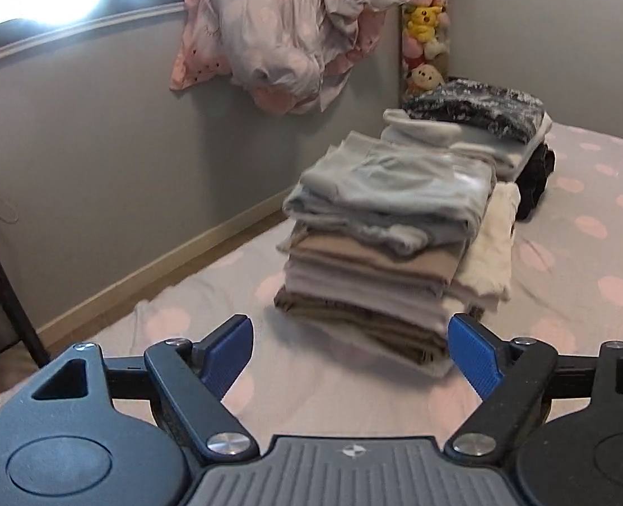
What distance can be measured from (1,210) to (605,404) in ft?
4.253

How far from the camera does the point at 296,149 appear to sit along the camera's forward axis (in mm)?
1763

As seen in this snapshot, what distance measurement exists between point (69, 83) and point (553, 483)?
4.191ft

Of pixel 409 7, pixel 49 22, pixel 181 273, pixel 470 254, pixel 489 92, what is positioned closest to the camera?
pixel 470 254

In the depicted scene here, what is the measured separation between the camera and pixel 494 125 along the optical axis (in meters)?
0.591

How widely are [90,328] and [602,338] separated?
4.584ft

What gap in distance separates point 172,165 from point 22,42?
66.9cm

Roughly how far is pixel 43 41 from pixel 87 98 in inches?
8.94

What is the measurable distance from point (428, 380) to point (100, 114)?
3.728ft

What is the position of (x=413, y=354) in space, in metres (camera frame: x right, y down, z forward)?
(0.112, 0.115, 0.448)

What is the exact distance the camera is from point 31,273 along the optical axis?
1.077m

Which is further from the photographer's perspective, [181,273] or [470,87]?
[181,273]

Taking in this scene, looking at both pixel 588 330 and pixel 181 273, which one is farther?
pixel 181 273

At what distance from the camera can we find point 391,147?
20.43 inches

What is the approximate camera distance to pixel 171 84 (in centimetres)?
122.1

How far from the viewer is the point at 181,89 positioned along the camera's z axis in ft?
4.110

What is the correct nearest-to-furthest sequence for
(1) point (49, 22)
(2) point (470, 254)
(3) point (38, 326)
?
1. (2) point (470, 254)
2. (1) point (49, 22)
3. (3) point (38, 326)

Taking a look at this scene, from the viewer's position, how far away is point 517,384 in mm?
76

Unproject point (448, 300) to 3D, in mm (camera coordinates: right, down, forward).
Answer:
(136, 48, 400)

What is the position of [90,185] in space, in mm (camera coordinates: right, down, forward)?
(-684, -195, 1144)

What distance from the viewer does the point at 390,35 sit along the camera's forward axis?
195.0cm

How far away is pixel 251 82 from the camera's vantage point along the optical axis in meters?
1.113

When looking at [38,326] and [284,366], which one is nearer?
[284,366]
